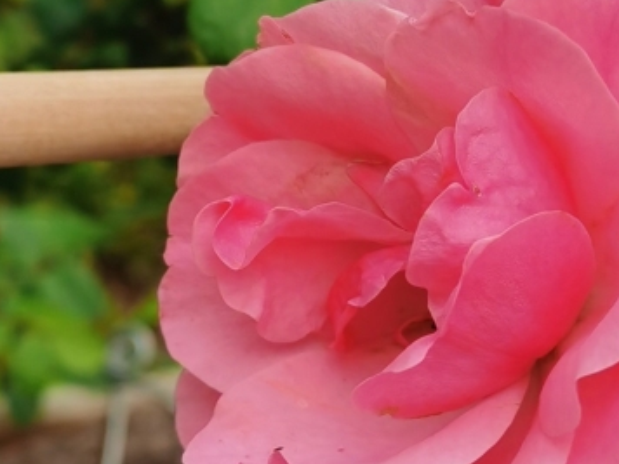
camera range to the pink petal at 338,431 ... 0.200 m
